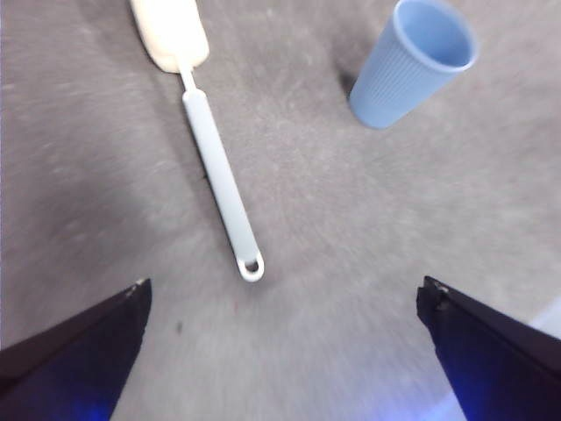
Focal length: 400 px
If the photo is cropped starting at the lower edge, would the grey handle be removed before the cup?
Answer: yes
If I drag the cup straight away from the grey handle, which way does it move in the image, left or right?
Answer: right
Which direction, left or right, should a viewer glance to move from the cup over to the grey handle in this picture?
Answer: left
